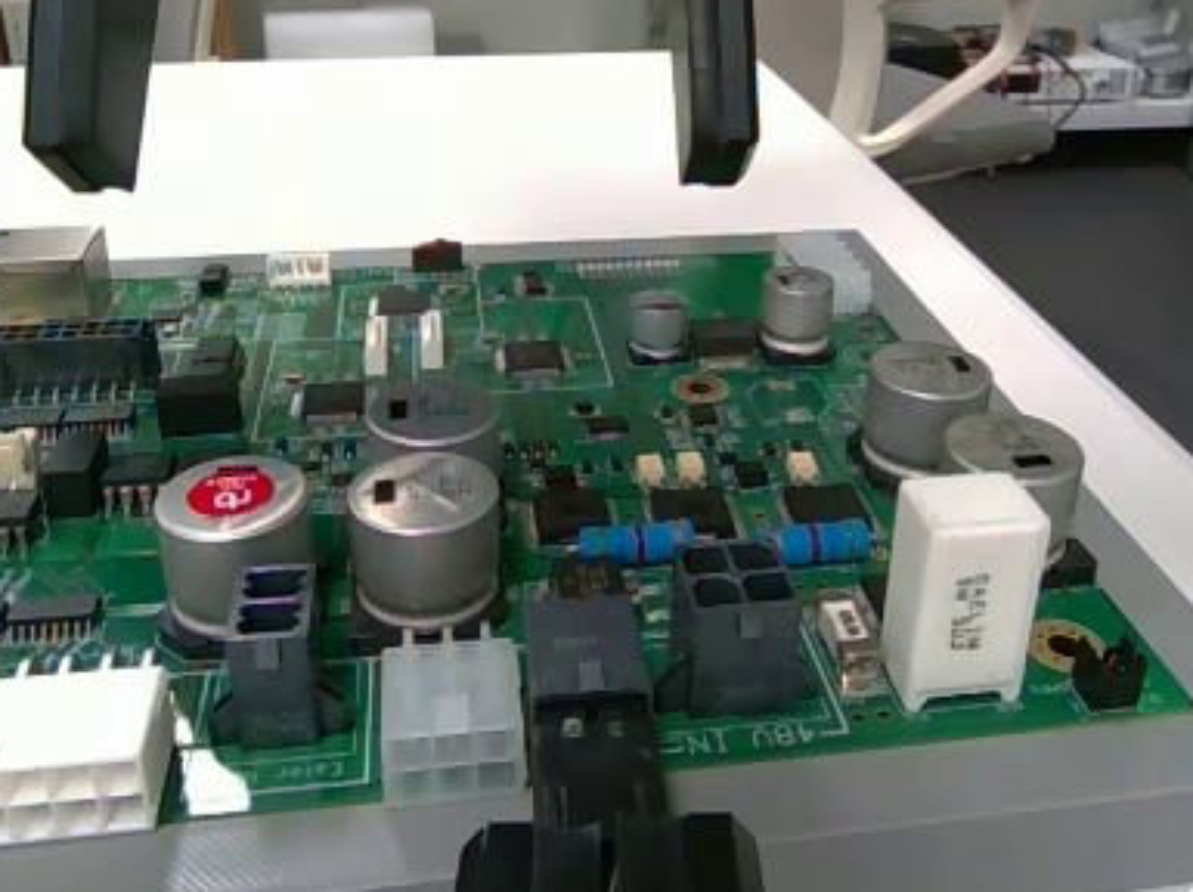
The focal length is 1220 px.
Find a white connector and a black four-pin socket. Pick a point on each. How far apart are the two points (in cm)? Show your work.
White connector: pixel (444, 735), depth ≈ 12.0 cm
Black four-pin socket: pixel (742, 627), depth ≈ 12.8 cm
Difference across the image ≈ 3.1 cm
Depth difference = 12.8 - 12.0 = 0.8 cm
Distance = √(difference across the image² + depth difference²) = √(3.1² + 0.8²) = 3.2 cm
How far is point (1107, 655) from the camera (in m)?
0.14
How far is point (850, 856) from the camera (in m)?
0.12
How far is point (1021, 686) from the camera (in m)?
0.14
